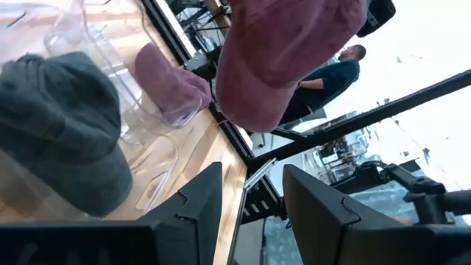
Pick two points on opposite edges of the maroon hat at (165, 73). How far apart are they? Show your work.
Real span ≈ 19.8 cm
Endpoints: (146, 45), (193, 112)
Span in pixels = √((193 - 146)² + (112 - 45)²) = 82 px
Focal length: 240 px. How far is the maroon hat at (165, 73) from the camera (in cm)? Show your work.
Depth = focal length × real span / span in pixels = 240 × 19.8 / 82 = 58.0 cm
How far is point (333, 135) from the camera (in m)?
0.850
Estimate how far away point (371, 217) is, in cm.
6.1
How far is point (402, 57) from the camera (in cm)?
404.1
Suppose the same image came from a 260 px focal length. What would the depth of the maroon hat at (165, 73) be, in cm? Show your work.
Depth = focal length × real span / span in pixels = 260 × 19.8 / 82 = 62.8 cm
